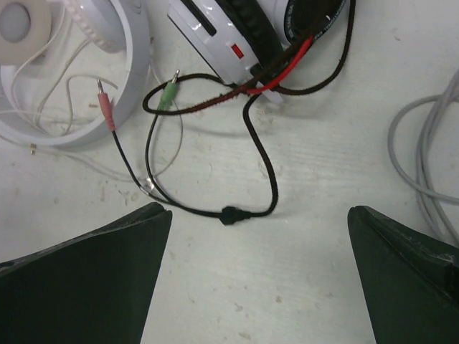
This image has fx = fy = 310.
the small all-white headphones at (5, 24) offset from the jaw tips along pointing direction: 0.235 m
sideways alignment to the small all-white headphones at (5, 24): left by 0.260 m
